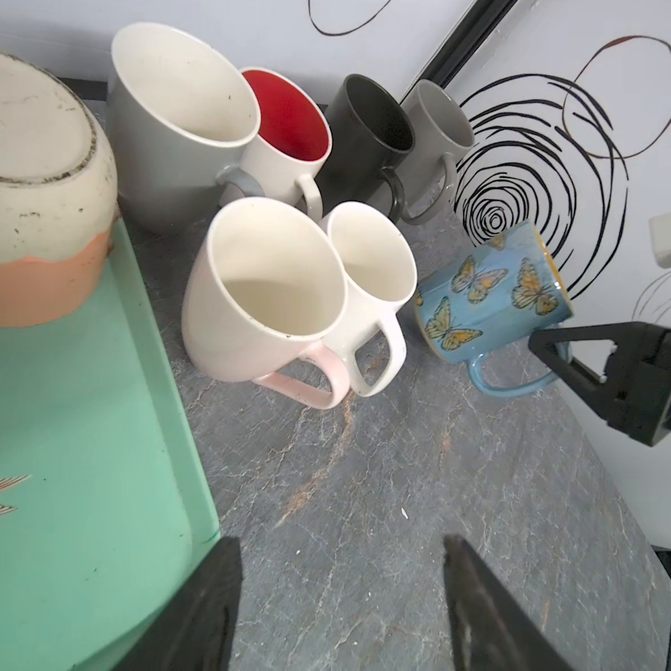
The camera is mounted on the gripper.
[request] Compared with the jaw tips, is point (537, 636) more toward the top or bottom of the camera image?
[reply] bottom
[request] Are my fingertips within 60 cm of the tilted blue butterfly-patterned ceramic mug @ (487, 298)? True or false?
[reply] true
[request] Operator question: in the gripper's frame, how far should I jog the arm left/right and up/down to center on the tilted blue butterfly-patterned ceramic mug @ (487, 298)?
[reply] right 11.7 cm / down 3.1 cm
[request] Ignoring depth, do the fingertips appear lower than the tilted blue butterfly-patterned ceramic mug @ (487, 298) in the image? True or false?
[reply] true
